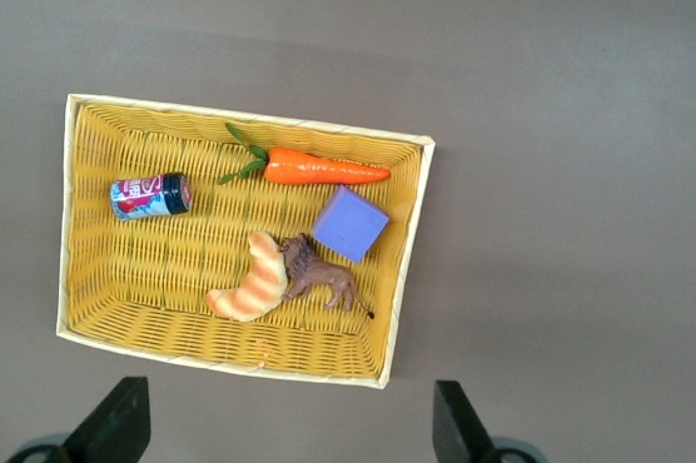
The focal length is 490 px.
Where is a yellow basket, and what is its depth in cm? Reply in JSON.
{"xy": [138, 278], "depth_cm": 60.4}
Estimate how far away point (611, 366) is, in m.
0.610
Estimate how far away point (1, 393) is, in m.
0.634
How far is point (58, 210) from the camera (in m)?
0.595
